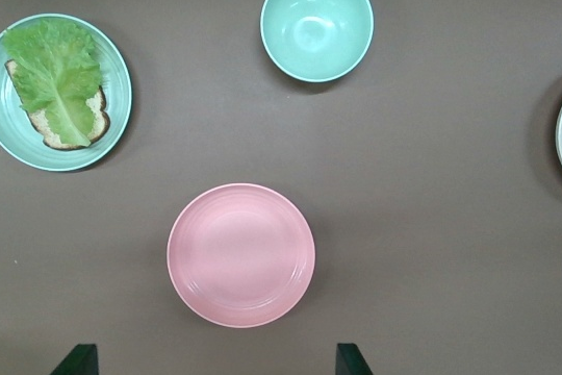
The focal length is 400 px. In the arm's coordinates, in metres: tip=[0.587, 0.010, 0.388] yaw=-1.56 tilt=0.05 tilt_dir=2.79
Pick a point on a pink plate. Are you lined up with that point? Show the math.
Pink plate: pixel (241, 256)
Spot straight below the gripper: (241, 206)
Gap right in the image ~ -0.001 m
Gap up in the image ~ -0.070 m
Image right, in the arm's axes = (cos(yaw), sin(yaw)) = (cos(-1.56), sin(-1.56)) = (0.011, -1.000)
Image up, in the arm's axes = (-sin(yaw), cos(yaw)) = (1.000, 0.011)
Move = gap right * image right + gap up * image up = -0.001 * (0.011, -1.000) + (-0.070) * (1.000, 0.011) = (-0.070, 0.000) m
Goal = tip + move = (0.587, 0.010) + (-0.070, 0.000) = (0.517, 0.010) m
Length of the move = sqrt((-0.070)**2 + 0.000**2) = 0.070 m
Lined up (within 0.02 m)? 0.070 >= 0.02, so no
